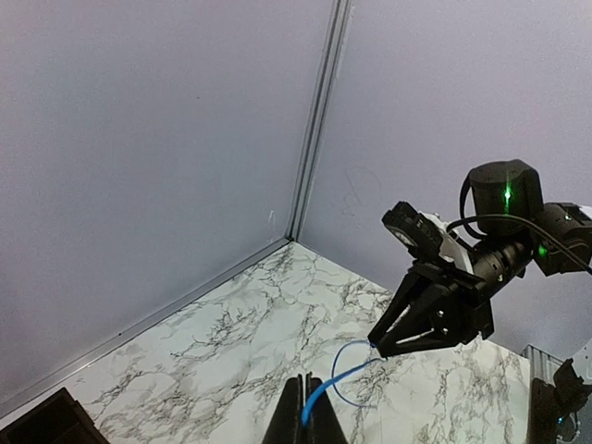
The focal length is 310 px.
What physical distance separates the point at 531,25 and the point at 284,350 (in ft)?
2.620

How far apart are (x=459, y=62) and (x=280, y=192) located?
0.519 meters

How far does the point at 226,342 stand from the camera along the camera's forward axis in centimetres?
52.0

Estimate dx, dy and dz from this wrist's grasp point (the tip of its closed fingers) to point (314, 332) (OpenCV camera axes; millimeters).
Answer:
(25, 148, 487)

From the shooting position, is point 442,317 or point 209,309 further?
point 209,309

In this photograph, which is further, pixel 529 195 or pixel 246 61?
pixel 246 61

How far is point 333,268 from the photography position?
2.549 feet

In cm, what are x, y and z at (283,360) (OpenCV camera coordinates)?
(-3.2, 22.9, 51.0)

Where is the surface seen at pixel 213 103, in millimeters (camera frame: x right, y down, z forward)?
(-146, -206, 473)

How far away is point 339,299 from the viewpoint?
0.678 m

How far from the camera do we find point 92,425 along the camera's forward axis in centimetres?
26.1

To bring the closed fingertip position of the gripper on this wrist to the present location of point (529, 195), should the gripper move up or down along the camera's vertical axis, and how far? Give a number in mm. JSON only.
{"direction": "up", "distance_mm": 85}

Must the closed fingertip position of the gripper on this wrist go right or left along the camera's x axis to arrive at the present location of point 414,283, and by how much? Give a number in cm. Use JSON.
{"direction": "right", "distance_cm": 10.6}

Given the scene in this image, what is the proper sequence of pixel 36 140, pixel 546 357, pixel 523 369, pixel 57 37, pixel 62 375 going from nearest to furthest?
pixel 57 37, pixel 36 140, pixel 62 375, pixel 523 369, pixel 546 357

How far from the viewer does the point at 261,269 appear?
720 millimetres

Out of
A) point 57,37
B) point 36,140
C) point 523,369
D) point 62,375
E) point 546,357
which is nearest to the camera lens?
point 57,37

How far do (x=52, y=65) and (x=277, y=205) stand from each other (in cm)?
60.6

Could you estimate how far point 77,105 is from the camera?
28.8 centimetres

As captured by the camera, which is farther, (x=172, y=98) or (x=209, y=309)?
(x=209, y=309)

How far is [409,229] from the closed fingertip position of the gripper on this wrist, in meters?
0.178

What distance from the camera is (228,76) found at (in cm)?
47.3

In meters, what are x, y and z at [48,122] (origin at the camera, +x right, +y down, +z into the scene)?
(-0.293, -0.122, 0.265)

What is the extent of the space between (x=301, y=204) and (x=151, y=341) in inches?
20.67

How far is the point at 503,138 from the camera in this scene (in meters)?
0.534

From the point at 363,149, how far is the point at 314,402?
699mm

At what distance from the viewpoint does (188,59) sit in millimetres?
393

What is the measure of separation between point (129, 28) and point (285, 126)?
0.418m
